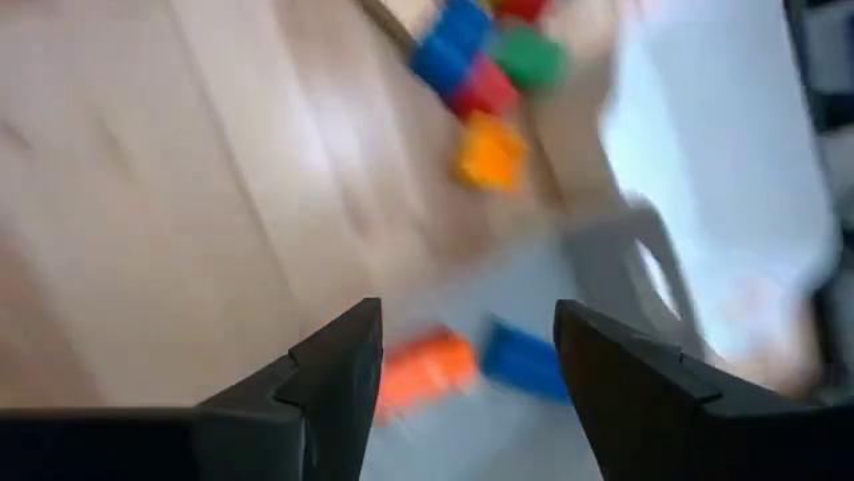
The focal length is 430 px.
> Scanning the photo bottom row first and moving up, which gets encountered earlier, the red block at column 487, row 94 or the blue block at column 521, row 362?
the blue block
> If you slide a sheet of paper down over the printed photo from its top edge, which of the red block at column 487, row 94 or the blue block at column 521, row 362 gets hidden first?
the red block
